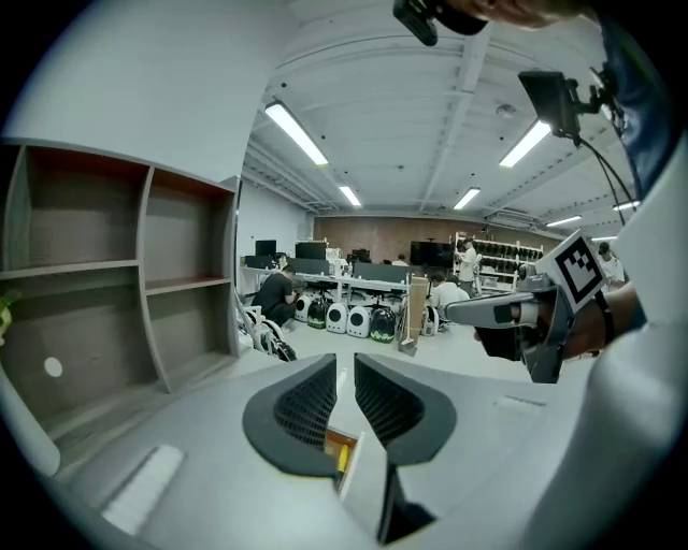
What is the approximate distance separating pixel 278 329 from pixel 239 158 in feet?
4.77

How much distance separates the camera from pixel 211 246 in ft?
1.50

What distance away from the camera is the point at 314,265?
8.496ft

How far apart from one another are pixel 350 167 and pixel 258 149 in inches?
69.73

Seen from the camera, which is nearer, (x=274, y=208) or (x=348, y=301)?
(x=348, y=301)

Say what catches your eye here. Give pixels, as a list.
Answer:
- drawer (334, 438)
- yellow handle (344, 458)

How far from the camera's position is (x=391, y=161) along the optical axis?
2.58 m

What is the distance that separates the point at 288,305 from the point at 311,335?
514 millimetres

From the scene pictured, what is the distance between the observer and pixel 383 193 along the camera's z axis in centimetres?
412.7

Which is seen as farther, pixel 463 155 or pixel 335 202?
pixel 335 202

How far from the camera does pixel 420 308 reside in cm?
187.5

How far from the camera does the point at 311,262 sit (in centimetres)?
260.2

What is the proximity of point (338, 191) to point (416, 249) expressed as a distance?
2812 mm

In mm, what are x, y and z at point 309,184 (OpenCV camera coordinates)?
(-830, -2186, 3559)

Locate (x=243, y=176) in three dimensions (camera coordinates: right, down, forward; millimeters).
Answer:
(-2288, -2246, 3018)

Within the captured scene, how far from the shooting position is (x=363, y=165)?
284.8cm

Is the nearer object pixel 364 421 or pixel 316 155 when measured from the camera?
pixel 364 421

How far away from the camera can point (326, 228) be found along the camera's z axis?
5.35 m
